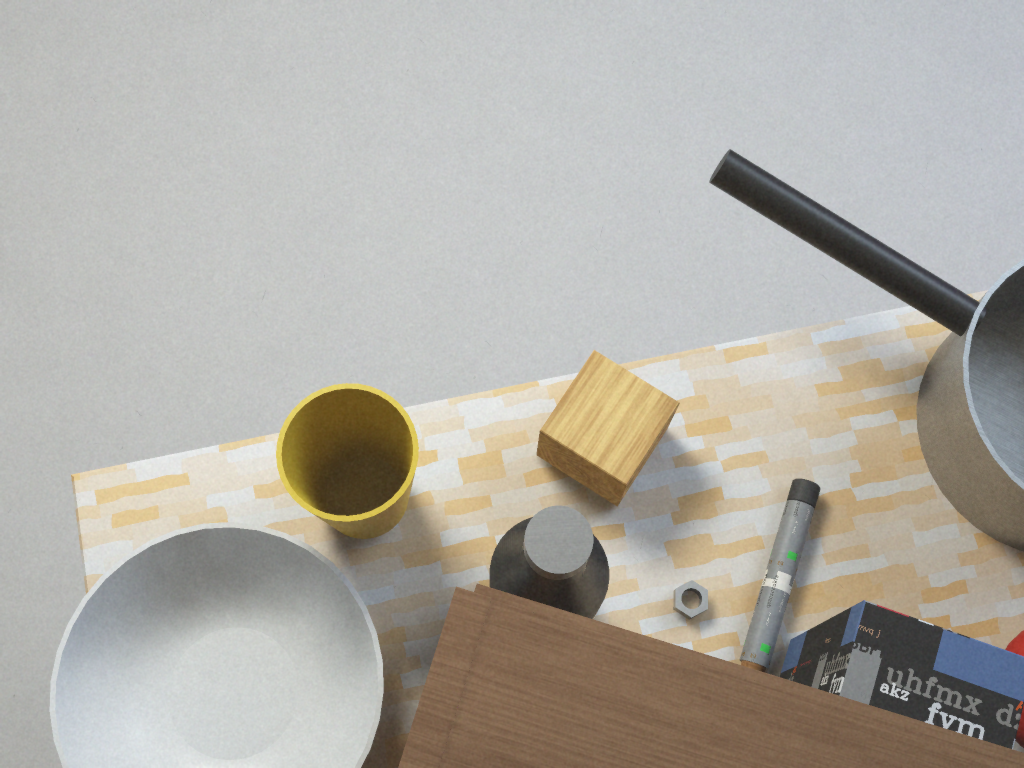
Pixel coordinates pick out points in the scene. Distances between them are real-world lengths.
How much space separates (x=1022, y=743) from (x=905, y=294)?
25.8 centimetres

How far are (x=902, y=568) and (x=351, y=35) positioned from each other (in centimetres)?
103.7

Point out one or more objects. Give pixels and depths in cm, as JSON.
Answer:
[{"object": "marker", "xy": [780, 575], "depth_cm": 80.7}, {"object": "bowl", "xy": [218, 658], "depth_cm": 80.1}]

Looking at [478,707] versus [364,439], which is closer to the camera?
[478,707]

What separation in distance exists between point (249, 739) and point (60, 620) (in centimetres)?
69.9

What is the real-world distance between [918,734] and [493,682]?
0.155 metres

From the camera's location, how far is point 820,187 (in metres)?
1.569

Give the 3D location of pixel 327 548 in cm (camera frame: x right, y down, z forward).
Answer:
(-11.1, 9.9, 82.5)

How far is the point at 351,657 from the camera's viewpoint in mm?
781

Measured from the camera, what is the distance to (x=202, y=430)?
4.831ft

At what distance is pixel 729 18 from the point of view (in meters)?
1.632

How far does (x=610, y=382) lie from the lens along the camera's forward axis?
797 millimetres

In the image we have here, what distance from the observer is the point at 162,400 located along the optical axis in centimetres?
148.1

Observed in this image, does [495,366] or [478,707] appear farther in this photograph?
[495,366]

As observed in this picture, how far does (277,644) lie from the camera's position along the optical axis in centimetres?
80.4

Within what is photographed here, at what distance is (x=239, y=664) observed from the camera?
80.0 cm

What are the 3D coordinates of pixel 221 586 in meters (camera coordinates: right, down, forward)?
(-0.170, 0.119, 0.803)

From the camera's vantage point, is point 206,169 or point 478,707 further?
point 206,169
